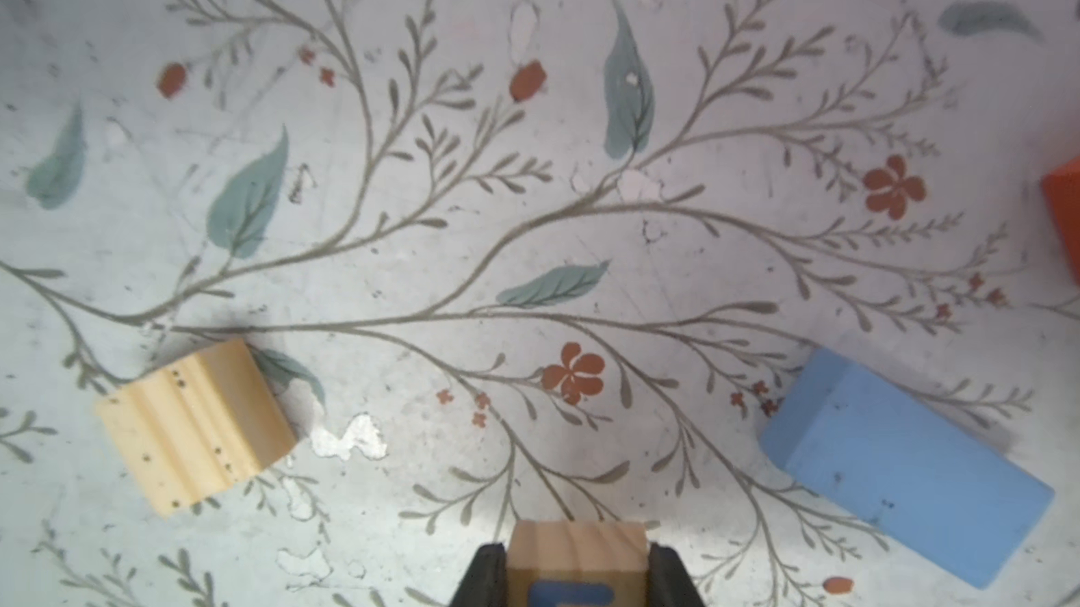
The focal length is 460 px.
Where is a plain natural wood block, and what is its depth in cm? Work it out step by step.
Pixel: (197, 427)
Edges: (165, 367), (229, 487)
Apparent size = sqrt((229 - 165)^2 + (487 - 367)^2) = 136 px
Physical size ≈ 2.9 cm
Depth = focal length * physical size / apparent size = 460 * 2.9 / 136 = 9.8 cm
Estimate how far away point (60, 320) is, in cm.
11.7
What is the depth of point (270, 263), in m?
0.11
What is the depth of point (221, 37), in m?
0.11
